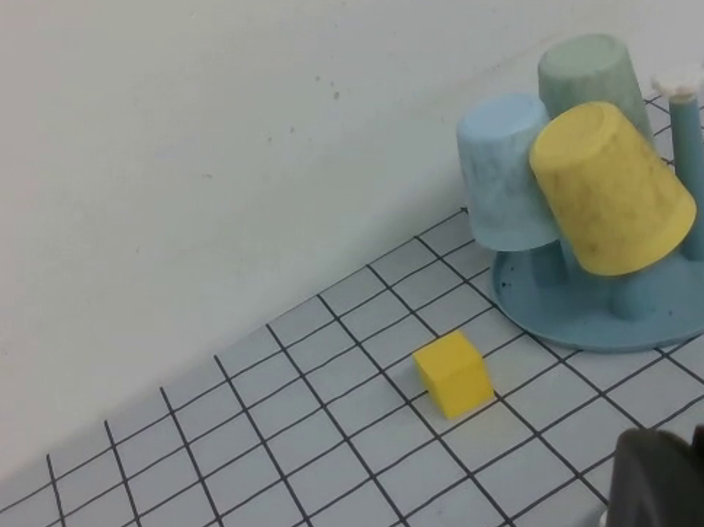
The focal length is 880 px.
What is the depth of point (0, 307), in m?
0.662
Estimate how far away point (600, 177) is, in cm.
52.8
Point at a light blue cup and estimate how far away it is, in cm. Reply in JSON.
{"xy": [511, 219], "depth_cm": 61.9}
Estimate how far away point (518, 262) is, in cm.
72.3
